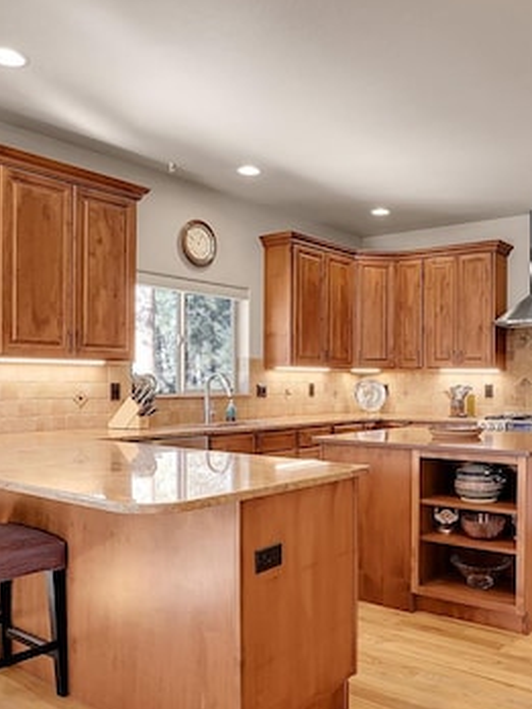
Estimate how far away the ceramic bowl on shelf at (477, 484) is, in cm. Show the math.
Edge pixels: (453, 482), (507, 482)
Physical size ≈ 26.3 cm
Size in the image = 507 − 453 = 54 px
Focal length ≈ 680 px
Distance from the camera = focal length × physical size ÷ size in the image = 680 × 26.3 ÷ 54 = 331.2 cm
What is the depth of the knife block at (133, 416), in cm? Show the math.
Edge pixels: (108, 421), (152, 421)
Physical size ≈ 27.1 cm
Size in the image = 152 − 108 = 44 px
Distance from the camera = focal length × physical size ÷ size in the image = 680 × 27.1 ÷ 44 = 418.8 cm
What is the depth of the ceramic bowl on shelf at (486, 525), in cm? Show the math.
Edge pixels: (459, 524), (507, 526)
Physical size ≈ 23.0 cm
Size in the image = √((507 − 459)² + (526 − 524)²) = 48 px
Distance from the camera = focal length × physical size ÷ size in the image = 680 × 23.0 ÷ 48 = 325.8 cm
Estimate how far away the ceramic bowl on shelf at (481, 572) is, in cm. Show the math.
Edge pixels: (449, 558), (513, 566)
Physical size ≈ 31.5 cm
Size in the image = √((513 − 449)² + (566 − 558)²) = 64 px
Distance from the camera = focal length × physical size ÷ size in the image = 680 × 31.5 ÷ 64 = 334.7 cm
